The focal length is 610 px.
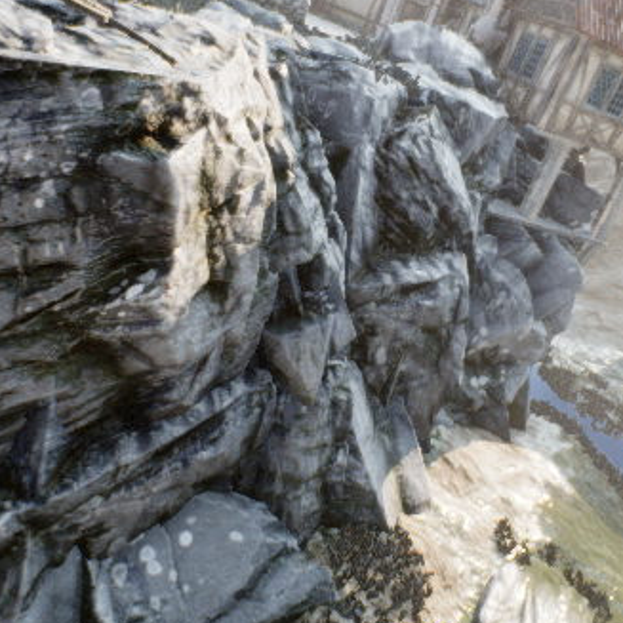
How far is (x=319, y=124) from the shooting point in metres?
11.5

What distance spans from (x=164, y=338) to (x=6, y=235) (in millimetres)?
2219

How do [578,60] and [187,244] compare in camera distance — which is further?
[578,60]

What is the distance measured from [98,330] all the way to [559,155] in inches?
633

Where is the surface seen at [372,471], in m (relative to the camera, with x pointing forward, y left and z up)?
(12.05, -1.22, -2.88)

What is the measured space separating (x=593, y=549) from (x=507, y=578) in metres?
4.32

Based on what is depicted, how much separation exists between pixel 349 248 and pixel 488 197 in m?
8.78

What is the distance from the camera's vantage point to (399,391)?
13.8 metres

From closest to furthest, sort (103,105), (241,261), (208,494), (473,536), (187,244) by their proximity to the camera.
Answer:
(103,105) < (187,244) < (241,261) < (208,494) < (473,536)

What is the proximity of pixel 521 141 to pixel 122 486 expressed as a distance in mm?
19689

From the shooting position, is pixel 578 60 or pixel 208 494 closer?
pixel 208 494

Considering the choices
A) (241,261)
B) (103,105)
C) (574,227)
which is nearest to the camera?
(103,105)

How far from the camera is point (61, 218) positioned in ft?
18.8

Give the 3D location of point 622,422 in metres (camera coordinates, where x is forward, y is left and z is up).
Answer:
(24.01, -12.44, -4.30)

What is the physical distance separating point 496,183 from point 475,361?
5317 mm

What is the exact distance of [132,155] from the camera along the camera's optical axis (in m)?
5.65

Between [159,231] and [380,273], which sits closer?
[159,231]

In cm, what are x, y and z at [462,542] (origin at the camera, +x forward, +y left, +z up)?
(1348, -323, -469)

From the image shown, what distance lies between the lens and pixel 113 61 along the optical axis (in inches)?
222

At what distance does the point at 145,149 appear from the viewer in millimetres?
5763

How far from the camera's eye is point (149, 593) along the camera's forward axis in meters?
9.19

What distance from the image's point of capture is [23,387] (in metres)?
6.58

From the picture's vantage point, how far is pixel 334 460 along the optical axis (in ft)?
36.8
